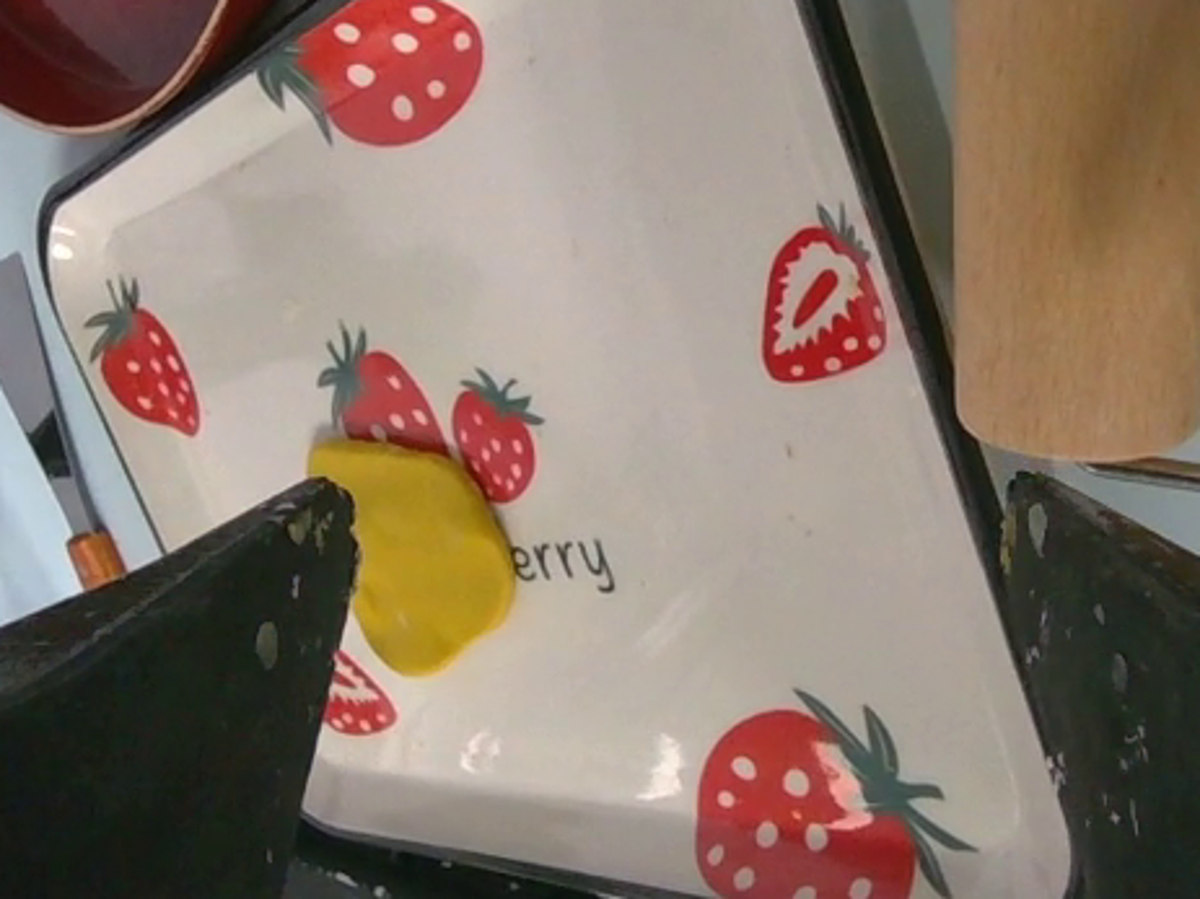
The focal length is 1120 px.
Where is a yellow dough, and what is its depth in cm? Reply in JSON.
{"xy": [431, 604], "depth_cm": 35.4}
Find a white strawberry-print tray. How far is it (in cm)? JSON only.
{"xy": [545, 275], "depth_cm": 28.1}
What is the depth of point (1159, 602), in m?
0.100
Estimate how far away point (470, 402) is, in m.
0.317
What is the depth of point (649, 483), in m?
0.285
